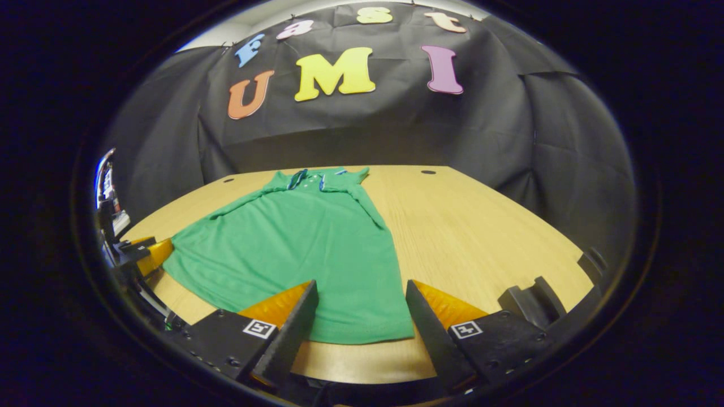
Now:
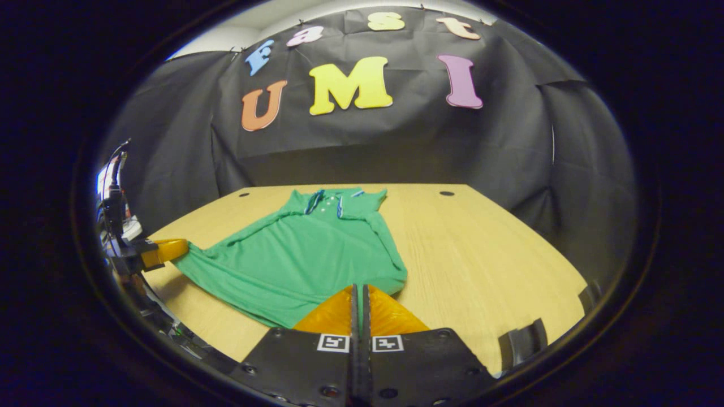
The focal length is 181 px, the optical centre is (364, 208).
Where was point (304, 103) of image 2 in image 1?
[290, 91]
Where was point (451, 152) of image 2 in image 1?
[432, 135]
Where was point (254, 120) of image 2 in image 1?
[240, 108]
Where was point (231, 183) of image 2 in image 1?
[215, 170]
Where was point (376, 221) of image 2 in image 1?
[357, 191]
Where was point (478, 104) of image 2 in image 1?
[459, 90]
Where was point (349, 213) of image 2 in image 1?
[331, 186]
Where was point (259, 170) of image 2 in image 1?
[243, 157]
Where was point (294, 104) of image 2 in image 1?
[280, 92]
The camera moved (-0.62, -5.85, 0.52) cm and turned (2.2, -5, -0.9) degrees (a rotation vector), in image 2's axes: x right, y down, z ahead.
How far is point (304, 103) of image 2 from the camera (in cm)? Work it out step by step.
Match in image 1: (290, 91)
Lens distortion: too large to triangulate
Estimated depth: about 64.3 cm
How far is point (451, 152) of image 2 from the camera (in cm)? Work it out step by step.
Match in image 1: (432, 135)
Lens distortion: too large to triangulate
Estimated depth: about 61.6 cm
